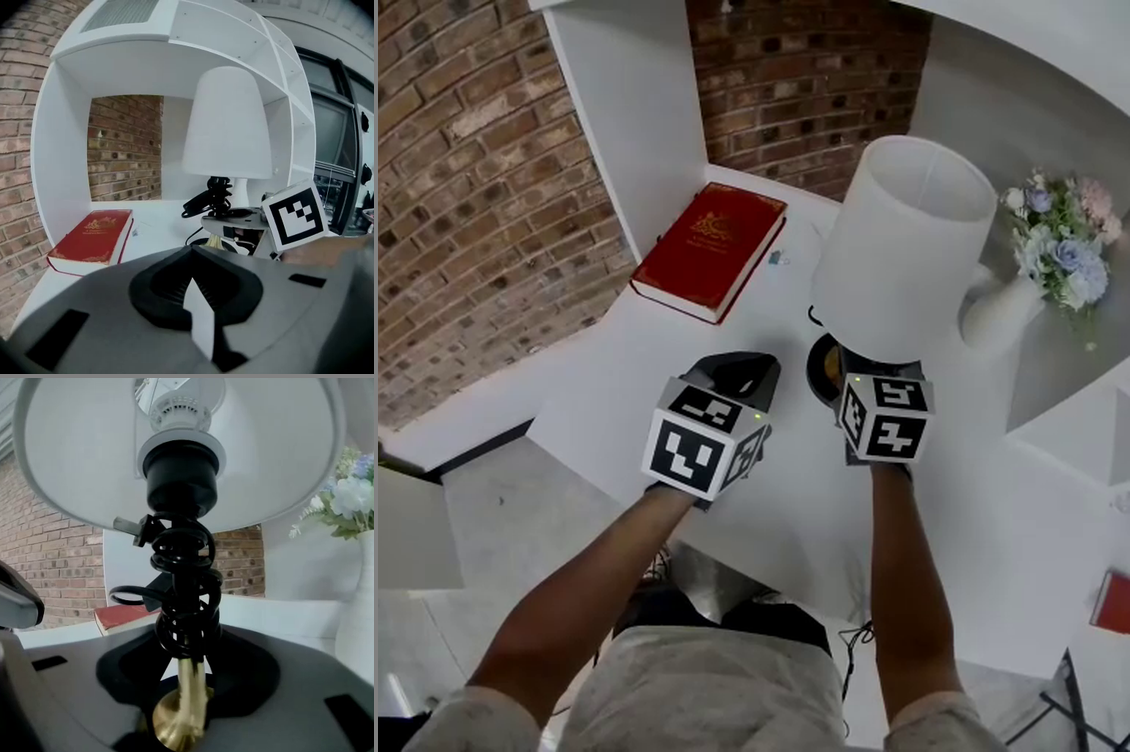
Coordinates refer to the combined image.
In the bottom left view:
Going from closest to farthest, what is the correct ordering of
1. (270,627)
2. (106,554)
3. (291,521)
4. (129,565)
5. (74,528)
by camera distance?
(270,627), (106,554), (129,565), (291,521), (74,528)

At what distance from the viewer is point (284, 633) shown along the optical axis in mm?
215

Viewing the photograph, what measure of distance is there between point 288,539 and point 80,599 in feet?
3.846

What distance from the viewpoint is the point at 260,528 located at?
2.364ft

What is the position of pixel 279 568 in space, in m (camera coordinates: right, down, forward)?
(0.517, 0.020, 0.611)

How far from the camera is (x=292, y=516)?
0.487 m

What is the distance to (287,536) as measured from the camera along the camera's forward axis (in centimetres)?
53.8

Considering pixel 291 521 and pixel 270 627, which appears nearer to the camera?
pixel 270 627

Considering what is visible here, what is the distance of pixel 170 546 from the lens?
7.2 cm

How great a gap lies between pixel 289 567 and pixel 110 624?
76.9 cm

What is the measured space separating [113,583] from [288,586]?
796mm

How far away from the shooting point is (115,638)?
0.064 metres

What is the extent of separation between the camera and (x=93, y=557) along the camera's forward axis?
0.591 metres

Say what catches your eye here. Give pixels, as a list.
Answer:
- black cord [184, 560]

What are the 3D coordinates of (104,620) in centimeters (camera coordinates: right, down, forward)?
(-19.2, 12.9, 24.8)

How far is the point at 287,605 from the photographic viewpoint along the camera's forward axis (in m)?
0.221

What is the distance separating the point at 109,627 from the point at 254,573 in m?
0.761

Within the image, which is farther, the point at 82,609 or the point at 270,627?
the point at 82,609
